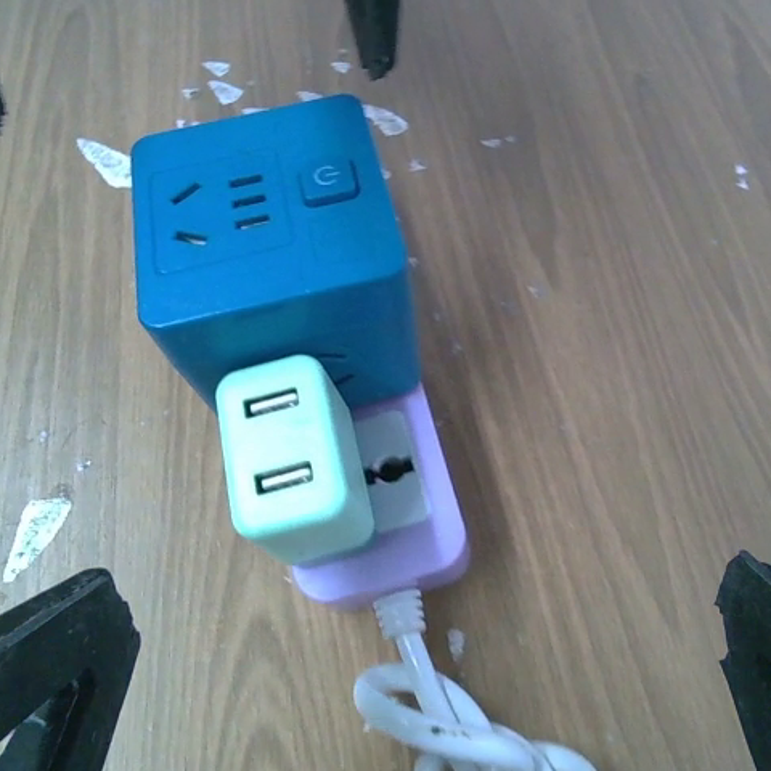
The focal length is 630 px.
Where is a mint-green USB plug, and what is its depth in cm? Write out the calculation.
Position in the image: (297, 485)
Endpoints: (268, 363), (312, 561)
Size in the image = √((312 - 268)² + (561 - 363)²) = 203 px
True size ≈ 4.6 cm
Depth = focal length · true size / size in the image = 630 · 4.6 / 203 = 14.3 cm
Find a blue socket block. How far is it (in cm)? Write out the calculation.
Position in the image: (272, 252)
Endpoints: (137, 293), (402, 240)
Size in the image = √((402 - 137)² + (293 - 240)²) = 270 px
True size ≈ 5.8 cm
Depth = focal length · true size / size in the image = 630 · 5.8 / 270 = 13.5 cm
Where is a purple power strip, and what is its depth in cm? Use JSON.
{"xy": [423, 554], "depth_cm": 17.0}
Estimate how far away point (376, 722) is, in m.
0.155
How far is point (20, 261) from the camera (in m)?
0.236
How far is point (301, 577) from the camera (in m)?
0.167
